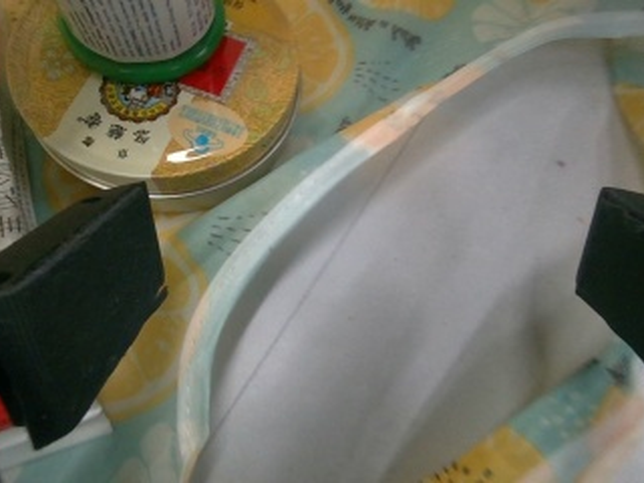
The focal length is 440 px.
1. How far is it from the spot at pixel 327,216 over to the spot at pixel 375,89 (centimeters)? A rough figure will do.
Approximately 5 centimeters
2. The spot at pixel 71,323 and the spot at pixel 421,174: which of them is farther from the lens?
The spot at pixel 421,174
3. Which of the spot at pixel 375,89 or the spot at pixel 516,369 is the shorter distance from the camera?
The spot at pixel 516,369
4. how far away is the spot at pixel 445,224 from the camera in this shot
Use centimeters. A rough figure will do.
Approximately 13 centimeters
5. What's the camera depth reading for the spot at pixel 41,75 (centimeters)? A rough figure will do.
Approximately 11 centimeters
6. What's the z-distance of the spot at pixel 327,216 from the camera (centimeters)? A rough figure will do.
Approximately 13 centimeters
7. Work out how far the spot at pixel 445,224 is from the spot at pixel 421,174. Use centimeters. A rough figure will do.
Approximately 2 centimeters
